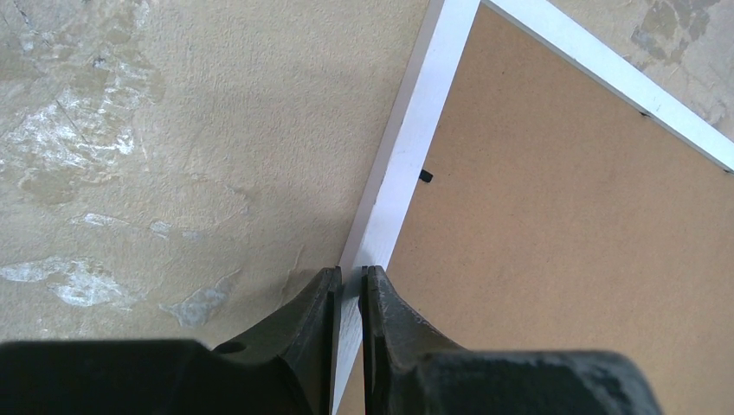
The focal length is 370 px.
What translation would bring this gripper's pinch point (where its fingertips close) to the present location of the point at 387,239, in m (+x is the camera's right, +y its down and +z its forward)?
(0.014, -0.013, 0.012)

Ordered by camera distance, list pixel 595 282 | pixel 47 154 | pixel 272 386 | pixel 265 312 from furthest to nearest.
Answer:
1. pixel 595 282
2. pixel 265 312
3. pixel 47 154
4. pixel 272 386

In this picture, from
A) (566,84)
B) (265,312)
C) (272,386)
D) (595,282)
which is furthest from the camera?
(595,282)

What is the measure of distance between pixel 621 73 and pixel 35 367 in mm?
247

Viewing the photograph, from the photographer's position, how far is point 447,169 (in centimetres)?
16.7

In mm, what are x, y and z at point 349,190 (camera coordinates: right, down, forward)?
(-10, -9, 157)

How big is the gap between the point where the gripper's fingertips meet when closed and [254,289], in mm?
40

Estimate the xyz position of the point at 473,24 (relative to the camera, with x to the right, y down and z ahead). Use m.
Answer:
(0.044, -0.082, 0.161)

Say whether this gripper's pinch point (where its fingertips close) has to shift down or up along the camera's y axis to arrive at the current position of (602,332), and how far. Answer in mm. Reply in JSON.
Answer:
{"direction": "down", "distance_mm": 49}

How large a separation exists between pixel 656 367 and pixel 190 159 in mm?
315

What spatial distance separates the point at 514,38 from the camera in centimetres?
17.0

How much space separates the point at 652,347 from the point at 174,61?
319 millimetres

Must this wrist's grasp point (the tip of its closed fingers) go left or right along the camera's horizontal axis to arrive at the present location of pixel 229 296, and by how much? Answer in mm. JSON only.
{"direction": "left", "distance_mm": 48}

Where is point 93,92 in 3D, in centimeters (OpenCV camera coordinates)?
(-9.0, -3.8, 11.8)

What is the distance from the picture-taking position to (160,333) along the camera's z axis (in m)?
0.138

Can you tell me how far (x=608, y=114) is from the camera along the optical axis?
19.9cm

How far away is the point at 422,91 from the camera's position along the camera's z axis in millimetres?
155

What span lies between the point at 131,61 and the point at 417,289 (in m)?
0.140

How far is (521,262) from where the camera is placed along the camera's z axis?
19.2 centimetres

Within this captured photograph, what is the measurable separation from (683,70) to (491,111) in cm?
15.2

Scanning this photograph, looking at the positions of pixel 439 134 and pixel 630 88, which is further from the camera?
pixel 630 88

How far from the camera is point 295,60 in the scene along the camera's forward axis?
0.140m

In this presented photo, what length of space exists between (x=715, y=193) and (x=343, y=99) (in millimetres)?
265

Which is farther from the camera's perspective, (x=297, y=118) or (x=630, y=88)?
(x=630, y=88)

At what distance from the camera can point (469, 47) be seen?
6.37 inches

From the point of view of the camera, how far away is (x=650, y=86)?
8.11 inches

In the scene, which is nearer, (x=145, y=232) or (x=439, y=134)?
(x=145, y=232)
